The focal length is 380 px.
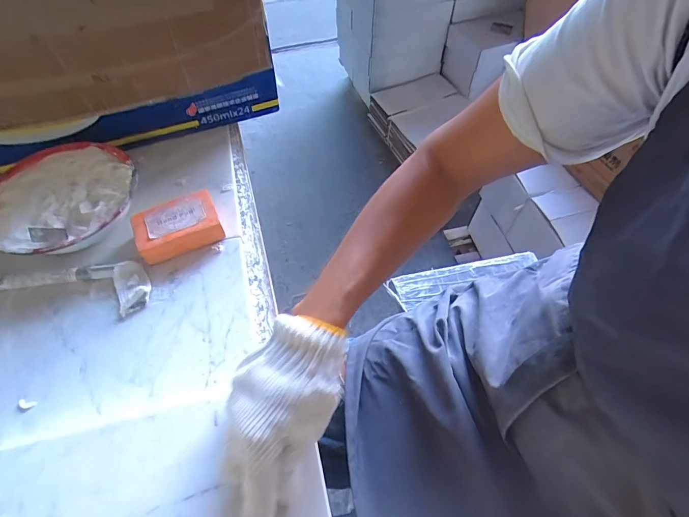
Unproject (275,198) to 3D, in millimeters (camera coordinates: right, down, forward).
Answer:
(-295, -256, 1622)

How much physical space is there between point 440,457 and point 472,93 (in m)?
1.498

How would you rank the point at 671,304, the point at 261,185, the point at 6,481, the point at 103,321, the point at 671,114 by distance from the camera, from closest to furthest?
the point at 671,304 < the point at 671,114 < the point at 6,481 < the point at 103,321 < the point at 261,185

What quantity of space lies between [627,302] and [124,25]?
55.7 centimetres

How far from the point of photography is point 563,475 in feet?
0.981

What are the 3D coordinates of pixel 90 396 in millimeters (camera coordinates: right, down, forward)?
(-242, 131, 361)

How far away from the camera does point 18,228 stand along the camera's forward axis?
0.412m

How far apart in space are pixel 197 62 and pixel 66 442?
0.450m

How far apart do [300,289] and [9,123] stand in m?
0.961

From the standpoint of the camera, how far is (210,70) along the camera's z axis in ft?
1.677

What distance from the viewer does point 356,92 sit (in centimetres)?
195.7

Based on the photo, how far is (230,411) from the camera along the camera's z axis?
280 millimetres

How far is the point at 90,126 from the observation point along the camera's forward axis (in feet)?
1.688

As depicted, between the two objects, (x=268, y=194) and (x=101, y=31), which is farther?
(x=268, y=194)

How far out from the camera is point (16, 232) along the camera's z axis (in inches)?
16.15

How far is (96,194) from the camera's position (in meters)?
0.446

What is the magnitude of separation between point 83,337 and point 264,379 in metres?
0.239

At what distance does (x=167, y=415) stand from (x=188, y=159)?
37.3cm

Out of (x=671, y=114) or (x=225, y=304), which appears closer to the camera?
(x=671, y=114)

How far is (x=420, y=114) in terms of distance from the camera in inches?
61.60

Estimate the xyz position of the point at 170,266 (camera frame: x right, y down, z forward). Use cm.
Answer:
(-20.1, 1.0, 43.9)

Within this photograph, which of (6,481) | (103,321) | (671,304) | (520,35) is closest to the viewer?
(671,304)

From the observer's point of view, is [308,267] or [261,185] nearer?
[308,267]
